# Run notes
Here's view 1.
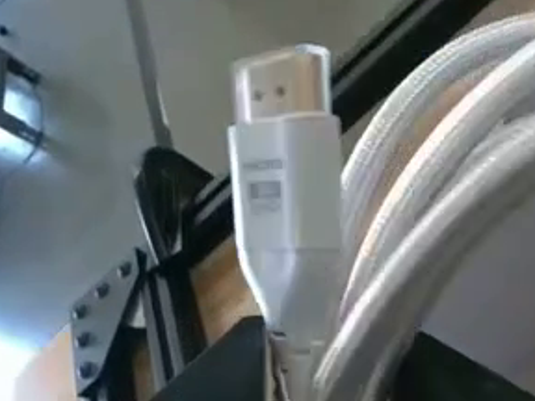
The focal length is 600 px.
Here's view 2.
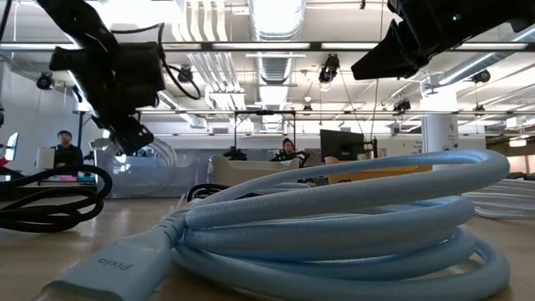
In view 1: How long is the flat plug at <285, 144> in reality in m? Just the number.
0.053
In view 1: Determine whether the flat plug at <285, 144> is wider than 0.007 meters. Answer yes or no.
Yes
